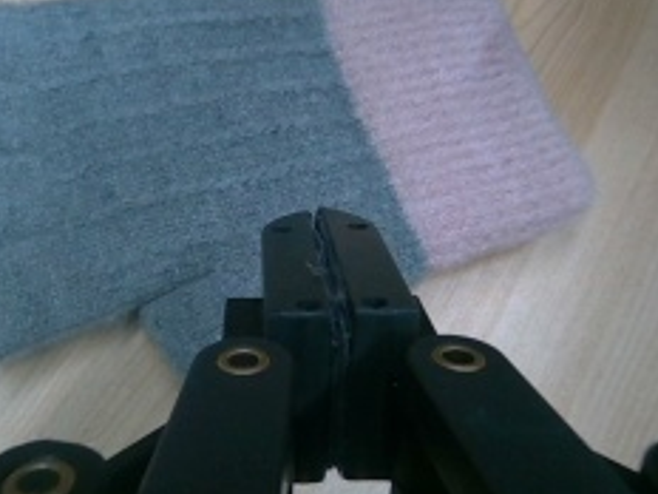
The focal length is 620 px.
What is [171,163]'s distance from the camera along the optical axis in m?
0.147

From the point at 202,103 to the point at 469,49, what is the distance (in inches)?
2.90

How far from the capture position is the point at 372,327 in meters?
0.082

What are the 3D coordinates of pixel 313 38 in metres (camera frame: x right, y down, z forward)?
(-0.005, -0.054, 0.164)

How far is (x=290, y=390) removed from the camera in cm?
7.0

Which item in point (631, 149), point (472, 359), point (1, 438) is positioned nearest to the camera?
point (472, 359)

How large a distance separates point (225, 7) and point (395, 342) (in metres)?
0.117

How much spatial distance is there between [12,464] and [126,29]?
0.126 m

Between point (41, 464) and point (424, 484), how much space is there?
0.044 m

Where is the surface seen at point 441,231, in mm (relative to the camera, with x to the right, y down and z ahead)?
(27, -4, 152)

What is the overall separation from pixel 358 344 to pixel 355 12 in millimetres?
116

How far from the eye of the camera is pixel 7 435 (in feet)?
0.414

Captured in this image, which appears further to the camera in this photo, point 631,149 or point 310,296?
point 631,149

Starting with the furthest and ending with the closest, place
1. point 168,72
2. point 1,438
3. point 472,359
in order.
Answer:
point 168,72 > point 1,438 > point 472,359

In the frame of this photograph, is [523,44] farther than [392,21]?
Yes

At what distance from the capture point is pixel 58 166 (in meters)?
0.140

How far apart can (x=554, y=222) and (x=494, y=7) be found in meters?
0.064

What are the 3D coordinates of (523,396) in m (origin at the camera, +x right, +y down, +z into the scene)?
(0.022, 0.017, 0.071)

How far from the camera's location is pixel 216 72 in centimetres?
15.6

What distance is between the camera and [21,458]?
2.35 inches

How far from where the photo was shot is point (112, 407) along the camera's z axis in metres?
0.134

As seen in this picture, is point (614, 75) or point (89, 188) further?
point (614, 75)

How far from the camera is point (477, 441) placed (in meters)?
0.063
